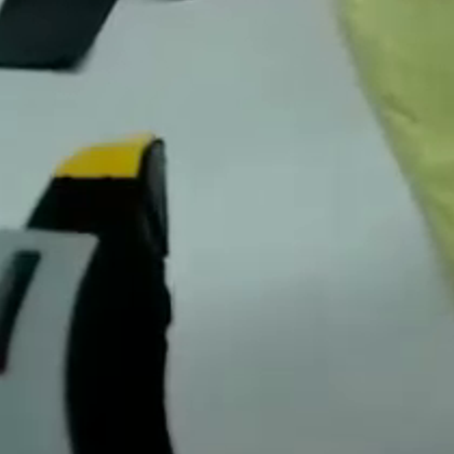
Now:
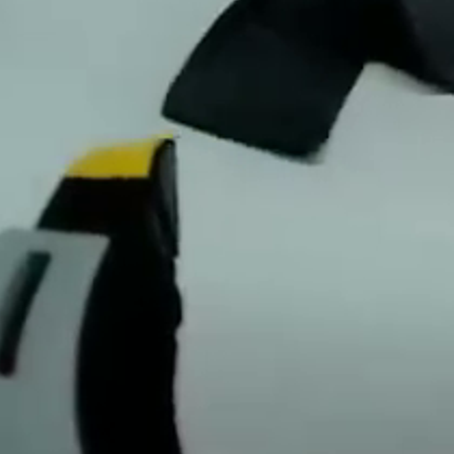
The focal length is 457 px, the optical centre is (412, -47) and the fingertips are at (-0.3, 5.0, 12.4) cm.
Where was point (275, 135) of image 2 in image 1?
[48, 57]
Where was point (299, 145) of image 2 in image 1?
[64, 60]
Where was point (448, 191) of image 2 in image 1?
[181, 71]
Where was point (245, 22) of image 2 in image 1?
out of view
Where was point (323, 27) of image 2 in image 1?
out of view
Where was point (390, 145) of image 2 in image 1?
[143, 46]
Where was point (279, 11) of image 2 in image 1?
out of view
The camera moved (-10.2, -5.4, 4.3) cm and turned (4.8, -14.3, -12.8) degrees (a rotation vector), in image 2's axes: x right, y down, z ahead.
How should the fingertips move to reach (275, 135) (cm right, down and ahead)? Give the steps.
In image 1: (48, 57)
Lens distortion: too large to triangulate
Depth ≈ 20.6 cm
Right of the camera ≈ -6.8 cm
Down from the camera ≈ 9.0 cm
From the fingertips = (right, down, depth) − fingertips = (-6.8, 9.0, 20.6) − (-0.3, 5.0, 12.4) = (-6.5, 4.0, 8.2) cm
If I closed now, would that point be between the fingertips? no
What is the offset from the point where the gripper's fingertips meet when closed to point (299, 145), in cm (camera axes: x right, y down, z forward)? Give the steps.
In image 1: (64, 60)
Lens distortion: too large to triangulate
Depth ≈ 20.5 cm
Right of the camera ≈ -5.6 cm
Down from the camera ≈ 9.5 cm
From the fingertips = (right, down, depth) − fingertips = (-5.6, 9.5, 20.5) − (-0.3, 5.0, 12.4) = (-5.3, 4.5, 8.1) cm
If I closed now, would that point be between the fingertips? no
